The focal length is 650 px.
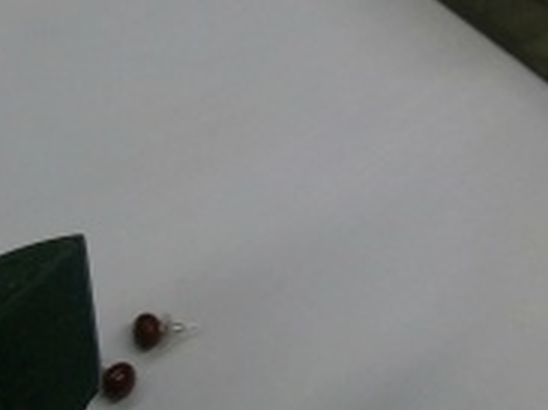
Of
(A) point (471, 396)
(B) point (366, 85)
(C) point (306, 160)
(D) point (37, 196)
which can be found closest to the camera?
(A) point (471, 396)

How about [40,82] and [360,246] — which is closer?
[360,246]

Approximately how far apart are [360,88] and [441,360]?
0.144m

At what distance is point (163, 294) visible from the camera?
0.231 metres

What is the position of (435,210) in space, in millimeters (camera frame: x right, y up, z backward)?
(68, -2, -268)

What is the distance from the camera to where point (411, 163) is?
11.21 inches

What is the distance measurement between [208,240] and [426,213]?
0.296 ft

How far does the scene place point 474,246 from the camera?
0.258m

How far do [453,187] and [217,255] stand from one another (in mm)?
108

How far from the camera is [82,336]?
0.087m

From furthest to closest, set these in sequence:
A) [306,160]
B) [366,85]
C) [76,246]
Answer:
[366,85] → [306,160] → [76,246]

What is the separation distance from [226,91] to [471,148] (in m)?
0.116

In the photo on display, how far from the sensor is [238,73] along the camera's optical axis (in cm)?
30.9

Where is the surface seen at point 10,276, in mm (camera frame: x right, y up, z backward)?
(-30, -8, -79)

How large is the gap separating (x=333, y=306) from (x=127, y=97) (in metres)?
0.131

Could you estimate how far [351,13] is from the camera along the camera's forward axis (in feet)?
1.150

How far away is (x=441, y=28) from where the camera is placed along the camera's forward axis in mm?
353

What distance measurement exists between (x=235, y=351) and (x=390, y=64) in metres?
0.177

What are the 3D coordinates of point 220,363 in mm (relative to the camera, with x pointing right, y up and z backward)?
(-17, -52, -217)

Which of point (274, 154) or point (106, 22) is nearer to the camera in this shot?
point (274, 154)

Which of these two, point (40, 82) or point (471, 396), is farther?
point (40, 82)

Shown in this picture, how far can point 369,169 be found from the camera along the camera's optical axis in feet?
0.915

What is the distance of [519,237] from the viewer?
0.264 metres
